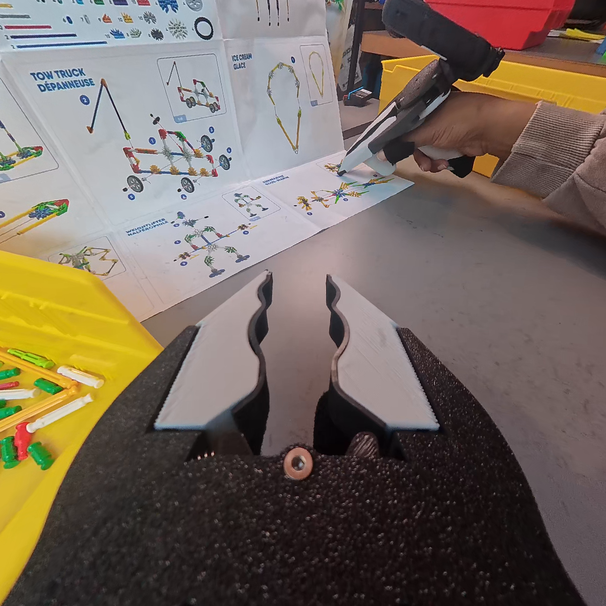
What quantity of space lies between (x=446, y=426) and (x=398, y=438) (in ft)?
0.042

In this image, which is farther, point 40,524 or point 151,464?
point 40,524

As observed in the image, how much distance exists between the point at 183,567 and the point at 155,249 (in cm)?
28.5

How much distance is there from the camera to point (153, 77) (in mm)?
245

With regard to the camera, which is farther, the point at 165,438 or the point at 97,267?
the point at 97,267

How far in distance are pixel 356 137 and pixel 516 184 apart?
0.306 m

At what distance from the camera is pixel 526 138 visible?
0.256m

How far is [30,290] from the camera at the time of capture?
116mm

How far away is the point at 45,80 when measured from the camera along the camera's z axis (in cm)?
20.2

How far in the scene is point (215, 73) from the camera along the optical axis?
27.8 cm

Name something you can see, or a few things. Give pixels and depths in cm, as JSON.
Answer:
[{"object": "ribbed beige sleeve", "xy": [557, 157], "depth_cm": 25.1}, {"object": "grey table", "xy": [459, 311], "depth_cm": 22.6}]

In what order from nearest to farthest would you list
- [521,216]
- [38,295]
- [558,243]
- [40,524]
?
[40,524] < [38,295] < [558,243] < [521,216]

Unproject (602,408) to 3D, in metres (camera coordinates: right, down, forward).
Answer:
(0.206, 0.073, 0.175)

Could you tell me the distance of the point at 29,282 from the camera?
11.1 cm

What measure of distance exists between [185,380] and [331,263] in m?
0.209

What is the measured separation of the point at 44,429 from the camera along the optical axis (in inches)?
6.10

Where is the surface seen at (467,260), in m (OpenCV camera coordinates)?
(0.175, -0.046, 0.271)

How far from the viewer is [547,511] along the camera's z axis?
0.140 m
